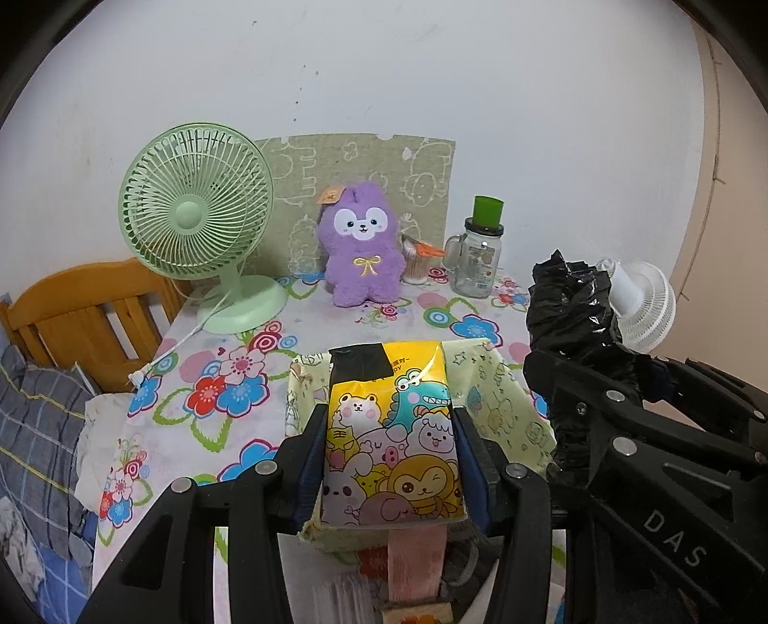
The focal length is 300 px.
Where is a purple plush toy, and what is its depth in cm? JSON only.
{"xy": [360, 255], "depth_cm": 46.1}
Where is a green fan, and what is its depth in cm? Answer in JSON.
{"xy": [197, 216], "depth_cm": 27.0}
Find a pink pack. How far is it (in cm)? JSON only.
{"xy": [415, 559], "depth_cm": 16.0}
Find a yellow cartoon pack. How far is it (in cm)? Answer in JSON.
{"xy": [391, 432], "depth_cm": 9.9}
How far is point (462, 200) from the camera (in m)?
0.553
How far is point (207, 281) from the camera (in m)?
0.534
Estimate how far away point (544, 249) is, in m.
0.661
